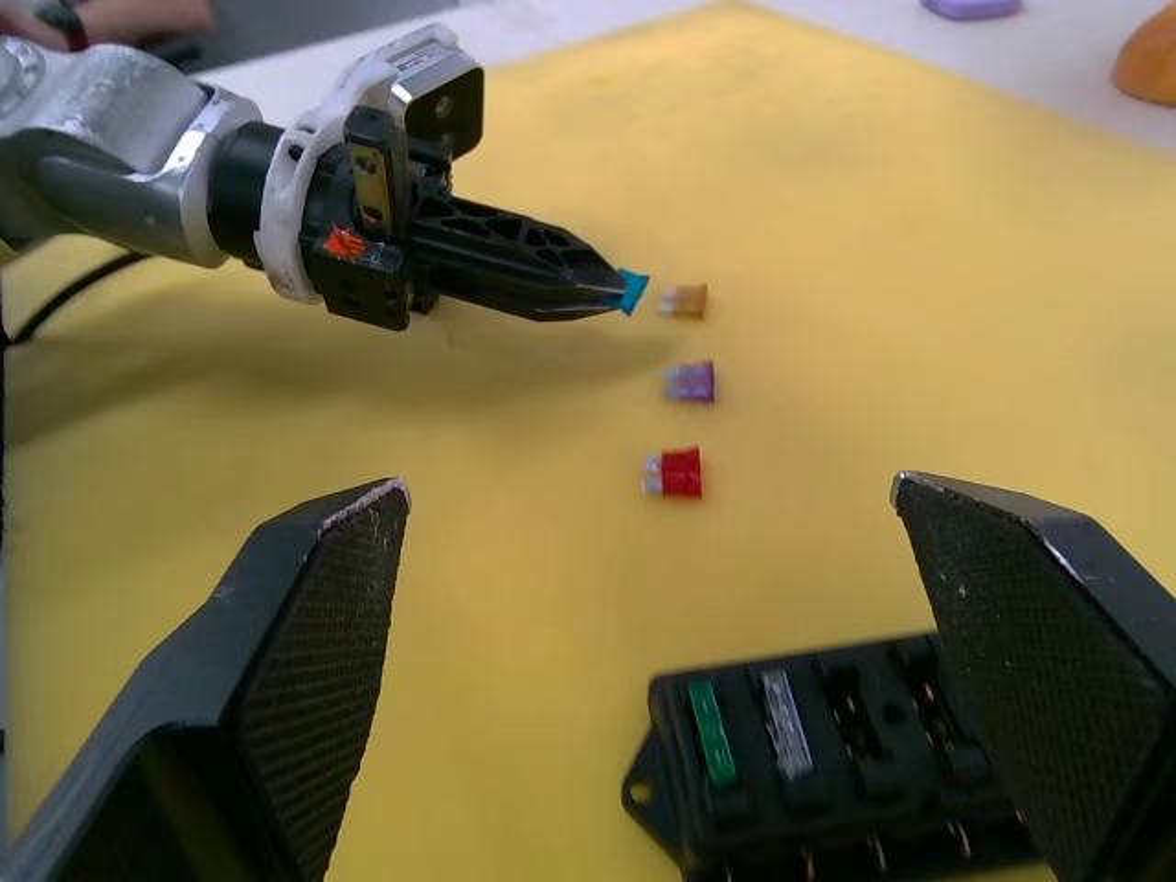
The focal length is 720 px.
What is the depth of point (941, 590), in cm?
9.4
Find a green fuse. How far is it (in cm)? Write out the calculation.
Location: (708, 721)
Endpoints: (699, 682), (725, 785)
Size in pixels = sqrt((725 - 699)^2 + (785 - 682)^2) = 106 px
True size ≈ 2.2 cm
Depth = focal length * true size / size in pixels = 720 * 2.2 / 106 = 14.9 cm
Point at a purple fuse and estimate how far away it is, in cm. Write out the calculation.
Location: (691, 381)
Endpoints: (666, 381), (713, 381)
Size in pixels = 713 - 666 = 47 px
True size ≈ 1.8 cm
Depth = focal length * true size / size in pixels = 720 * 1.8 / 47 = 27.6 cm
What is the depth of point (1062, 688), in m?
0.07
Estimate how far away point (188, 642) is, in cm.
6.2
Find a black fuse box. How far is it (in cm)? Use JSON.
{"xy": [835, 763], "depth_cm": 15.0}
